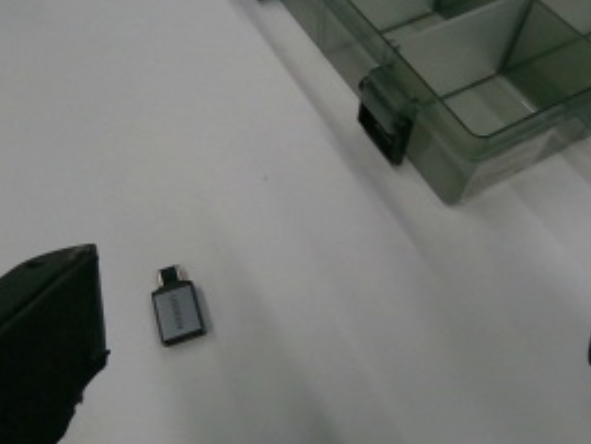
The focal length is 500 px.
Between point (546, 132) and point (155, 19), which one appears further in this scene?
point (155, 19)

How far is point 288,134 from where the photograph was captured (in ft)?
0.686

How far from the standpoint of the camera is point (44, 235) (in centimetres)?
18.7

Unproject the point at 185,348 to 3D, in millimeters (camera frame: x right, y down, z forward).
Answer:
(-36, 42, 165)

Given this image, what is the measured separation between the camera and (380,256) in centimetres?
18.0

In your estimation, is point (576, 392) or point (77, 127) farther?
point (77, 127)

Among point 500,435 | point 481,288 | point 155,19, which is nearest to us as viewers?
point 500,435

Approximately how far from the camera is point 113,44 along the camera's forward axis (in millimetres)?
238

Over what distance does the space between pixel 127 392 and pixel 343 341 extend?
0.071m

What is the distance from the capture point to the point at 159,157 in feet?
0.670

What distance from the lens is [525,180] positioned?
0.643ft

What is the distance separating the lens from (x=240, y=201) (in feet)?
0.634

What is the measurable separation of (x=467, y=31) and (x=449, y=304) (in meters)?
0.102

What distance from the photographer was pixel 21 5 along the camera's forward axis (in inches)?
9.95

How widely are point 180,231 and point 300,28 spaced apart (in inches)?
4.75

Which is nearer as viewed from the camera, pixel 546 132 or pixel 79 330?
pixel 79 330

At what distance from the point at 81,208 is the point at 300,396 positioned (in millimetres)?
109

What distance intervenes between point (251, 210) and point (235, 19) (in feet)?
0.365

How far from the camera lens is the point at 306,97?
0.720ft

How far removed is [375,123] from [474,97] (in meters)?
0.050

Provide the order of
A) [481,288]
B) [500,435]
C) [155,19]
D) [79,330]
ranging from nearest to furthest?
[79,330] → [500,435] → [481,288] → [155,19]

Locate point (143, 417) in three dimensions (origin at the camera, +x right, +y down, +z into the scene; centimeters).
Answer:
(-4.7, 6.1, 15.4)

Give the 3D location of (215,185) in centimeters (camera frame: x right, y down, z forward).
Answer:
(-3.1, -1.4, 19.7)
